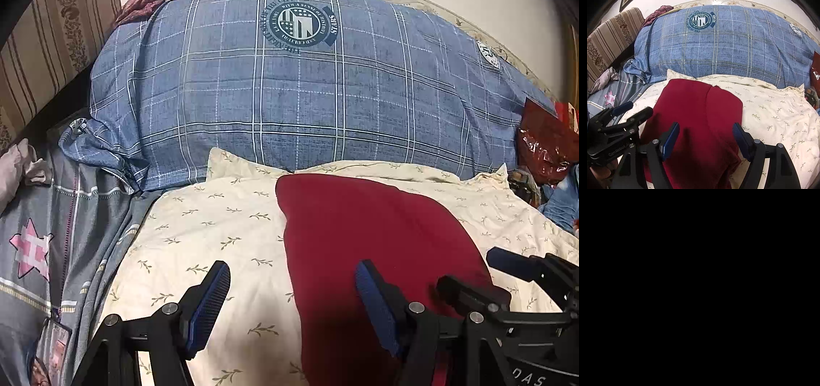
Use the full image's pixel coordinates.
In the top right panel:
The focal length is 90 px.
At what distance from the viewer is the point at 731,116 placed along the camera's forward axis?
152 millimetres

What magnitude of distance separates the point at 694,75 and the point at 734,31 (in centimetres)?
28.7

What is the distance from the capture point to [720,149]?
108 mm

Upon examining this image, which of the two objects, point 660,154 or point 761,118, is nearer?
point 660,154

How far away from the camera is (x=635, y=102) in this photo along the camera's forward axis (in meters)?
0.29

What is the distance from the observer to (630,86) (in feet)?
1.19

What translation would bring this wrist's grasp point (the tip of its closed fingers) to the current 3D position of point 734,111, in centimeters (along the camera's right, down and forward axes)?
(5.5, -1.2, 3.1)

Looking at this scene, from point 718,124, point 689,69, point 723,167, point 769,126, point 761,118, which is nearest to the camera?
point 723,167

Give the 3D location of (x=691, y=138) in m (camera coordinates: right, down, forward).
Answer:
(-0.020, 0.060, 0.124)

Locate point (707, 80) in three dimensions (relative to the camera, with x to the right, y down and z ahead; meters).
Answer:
(0.014, -0.075, 0.369)

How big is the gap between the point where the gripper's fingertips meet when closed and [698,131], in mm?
18

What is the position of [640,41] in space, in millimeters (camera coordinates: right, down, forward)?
(-439, -390, 402)

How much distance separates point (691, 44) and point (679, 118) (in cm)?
35.8

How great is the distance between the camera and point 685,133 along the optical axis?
0.13 m

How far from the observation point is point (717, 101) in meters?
0.18

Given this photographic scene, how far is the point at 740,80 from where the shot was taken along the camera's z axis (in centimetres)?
35.5

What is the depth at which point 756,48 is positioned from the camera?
29.6 centimetres

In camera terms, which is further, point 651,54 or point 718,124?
point 651,54

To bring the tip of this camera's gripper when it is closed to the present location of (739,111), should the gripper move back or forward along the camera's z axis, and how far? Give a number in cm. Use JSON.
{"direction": "forward", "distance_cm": 3.4}

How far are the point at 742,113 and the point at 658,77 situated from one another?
0.48 m

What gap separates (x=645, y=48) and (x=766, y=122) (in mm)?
667

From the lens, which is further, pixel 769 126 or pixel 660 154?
pixel 769 126

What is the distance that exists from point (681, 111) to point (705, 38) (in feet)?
1.17

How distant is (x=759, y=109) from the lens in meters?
0.23

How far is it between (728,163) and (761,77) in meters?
0.37

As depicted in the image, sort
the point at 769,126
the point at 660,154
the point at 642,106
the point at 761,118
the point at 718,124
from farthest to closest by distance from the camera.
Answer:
the point at 642,106 → the point at 761,118 → the point at 769,126 → the point at 718,124 → the point at 660,154

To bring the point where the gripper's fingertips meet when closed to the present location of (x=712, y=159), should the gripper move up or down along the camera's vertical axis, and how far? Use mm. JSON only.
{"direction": "down", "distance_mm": 43}
